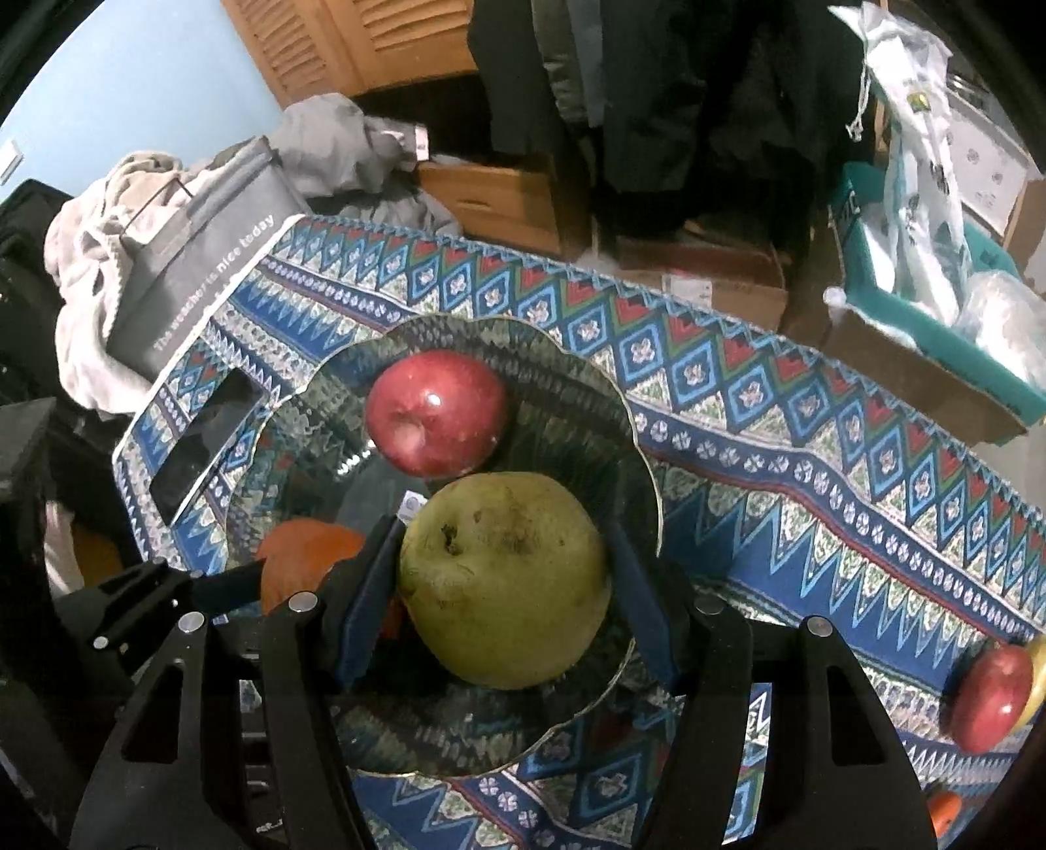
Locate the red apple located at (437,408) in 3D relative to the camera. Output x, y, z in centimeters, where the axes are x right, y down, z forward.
(-3.3, -0.7, 19.4)
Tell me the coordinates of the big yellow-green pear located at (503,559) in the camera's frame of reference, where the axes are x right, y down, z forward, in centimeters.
(-0.1, 3.3, 9.4)
